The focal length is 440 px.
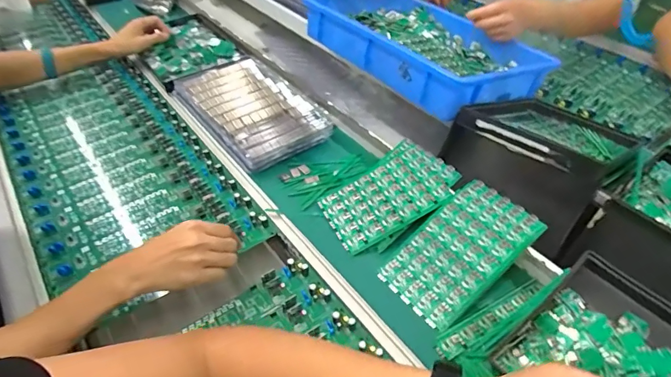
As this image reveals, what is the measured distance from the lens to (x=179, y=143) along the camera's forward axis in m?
0.767

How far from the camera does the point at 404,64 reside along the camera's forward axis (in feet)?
2.409

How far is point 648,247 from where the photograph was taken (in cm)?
54.8

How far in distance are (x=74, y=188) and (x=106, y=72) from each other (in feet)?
1.182

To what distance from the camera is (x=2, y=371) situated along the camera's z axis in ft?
1.263

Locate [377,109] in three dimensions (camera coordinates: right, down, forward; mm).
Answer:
(97, -181, 1000)

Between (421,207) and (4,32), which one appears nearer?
(421,207)

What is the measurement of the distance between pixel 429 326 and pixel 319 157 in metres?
0.336

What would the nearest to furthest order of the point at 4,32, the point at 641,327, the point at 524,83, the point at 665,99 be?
the point at 641,327
the point at 524,83
the point at 665,99
the point at 4,32

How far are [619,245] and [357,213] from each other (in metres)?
0.340

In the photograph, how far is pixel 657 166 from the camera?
0.661 m

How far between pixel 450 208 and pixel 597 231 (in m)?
0.192

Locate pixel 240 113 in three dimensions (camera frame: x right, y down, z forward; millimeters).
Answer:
(-162, -129, 748)

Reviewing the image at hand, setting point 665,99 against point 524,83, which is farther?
point 665,99

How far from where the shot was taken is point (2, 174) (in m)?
0.694

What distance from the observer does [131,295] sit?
48.7cm

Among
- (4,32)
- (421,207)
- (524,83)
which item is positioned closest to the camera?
(421,207)

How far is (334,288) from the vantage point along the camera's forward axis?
0.550m

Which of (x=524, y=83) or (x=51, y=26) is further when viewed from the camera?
(x=51, y=26)

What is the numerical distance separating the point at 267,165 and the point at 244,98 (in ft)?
0.540

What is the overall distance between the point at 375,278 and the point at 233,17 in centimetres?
124.5

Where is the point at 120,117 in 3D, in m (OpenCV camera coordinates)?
(-0.407, -0.135, 0.828)

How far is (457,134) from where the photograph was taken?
670 mm
